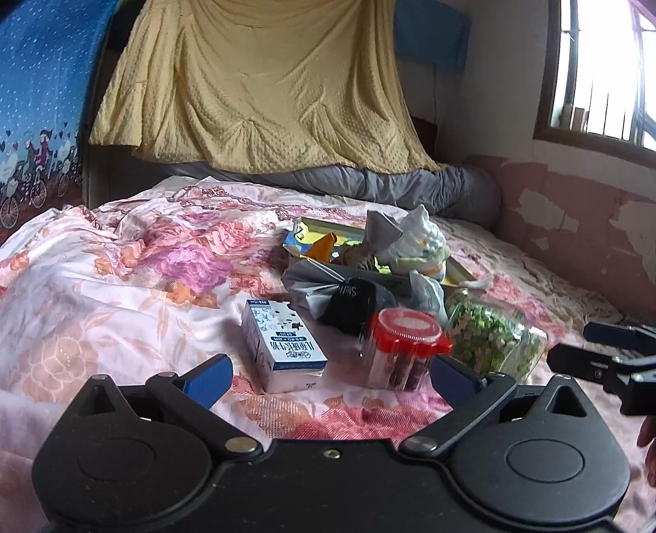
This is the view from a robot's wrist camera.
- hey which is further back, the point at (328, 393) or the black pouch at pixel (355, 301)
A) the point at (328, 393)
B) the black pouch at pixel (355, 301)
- B
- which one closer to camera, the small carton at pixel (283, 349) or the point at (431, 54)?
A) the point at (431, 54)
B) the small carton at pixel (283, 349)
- B
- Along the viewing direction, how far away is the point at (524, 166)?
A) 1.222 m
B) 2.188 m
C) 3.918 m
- A
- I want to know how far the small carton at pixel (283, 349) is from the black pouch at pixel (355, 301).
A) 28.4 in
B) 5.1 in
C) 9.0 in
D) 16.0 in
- B
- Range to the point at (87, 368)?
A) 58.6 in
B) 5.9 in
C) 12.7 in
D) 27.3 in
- B
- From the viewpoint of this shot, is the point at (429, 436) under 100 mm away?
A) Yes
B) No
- A
